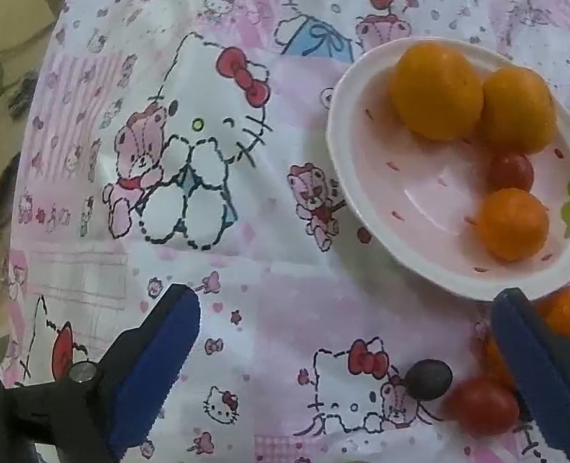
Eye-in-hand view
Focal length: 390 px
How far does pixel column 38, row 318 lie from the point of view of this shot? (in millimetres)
221
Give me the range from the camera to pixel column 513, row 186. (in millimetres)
215
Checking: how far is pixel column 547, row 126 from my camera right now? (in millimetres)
207
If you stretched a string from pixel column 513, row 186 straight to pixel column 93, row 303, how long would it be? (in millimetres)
258
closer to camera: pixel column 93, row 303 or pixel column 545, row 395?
pixel column 545, row 395
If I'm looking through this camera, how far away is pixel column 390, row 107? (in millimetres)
246
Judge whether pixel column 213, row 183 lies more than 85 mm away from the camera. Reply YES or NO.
YES.
